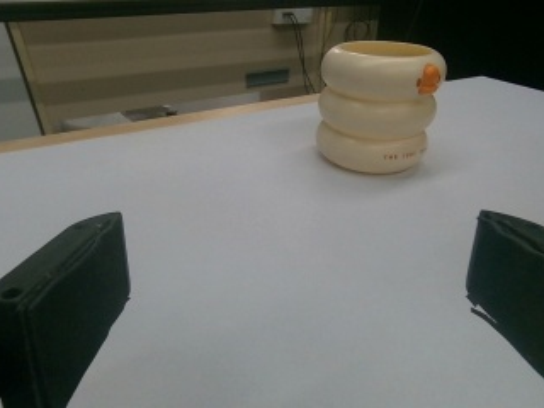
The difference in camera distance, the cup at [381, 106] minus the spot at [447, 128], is -14.2 cm.
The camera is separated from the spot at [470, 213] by 28.5 cm.
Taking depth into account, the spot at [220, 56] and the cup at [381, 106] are 132.0 cm apart.
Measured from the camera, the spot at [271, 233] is 25.8 cm away.
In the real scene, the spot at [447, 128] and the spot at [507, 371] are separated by 33.0 cm, point to point.
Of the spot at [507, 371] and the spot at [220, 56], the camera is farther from the spot at [220, 56].
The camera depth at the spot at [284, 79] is 167.0 cm.
